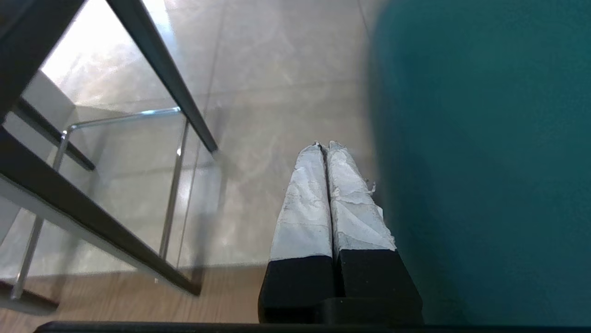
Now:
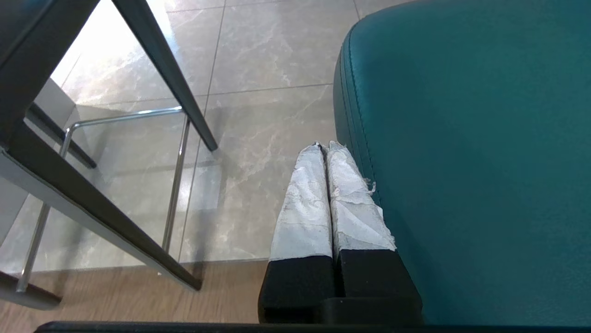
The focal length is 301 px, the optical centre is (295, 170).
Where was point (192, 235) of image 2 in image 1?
[191, 238]
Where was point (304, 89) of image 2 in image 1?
[305, 88]
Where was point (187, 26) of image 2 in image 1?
[186, 25]
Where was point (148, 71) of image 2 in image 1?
[148, 71]
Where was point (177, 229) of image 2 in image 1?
[176, 232]
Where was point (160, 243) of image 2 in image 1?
[157, 248]
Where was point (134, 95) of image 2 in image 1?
[133, 96]
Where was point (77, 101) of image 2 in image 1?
[77, 102]
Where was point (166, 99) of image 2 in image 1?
[166, 99]
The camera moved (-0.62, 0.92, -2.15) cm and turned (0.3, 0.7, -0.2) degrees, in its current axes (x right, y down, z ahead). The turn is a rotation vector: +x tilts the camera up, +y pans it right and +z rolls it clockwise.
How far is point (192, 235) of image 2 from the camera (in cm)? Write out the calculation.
In image 1: (191, 238)
Lens distortion: small
With the camera's turn undone = (191, 238) rotated by (-0.3, -0.7, 0.2) degrees = (186, 240)
Disparity in x = 186 − 192 = -6 px, too small to triangulate
Depth ≈ 79.6 cm
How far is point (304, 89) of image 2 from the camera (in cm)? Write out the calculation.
In image 1: (305, 88)
Lens distortion: small
With the camera's turn undone = (305, 88) rotated by (-0.3, -0.7, 0.2) degrees = (302, 90)
Disparity in x = 302 − 304 = -2 px, too small to triangulate
Depth ≈ 106.9 cm
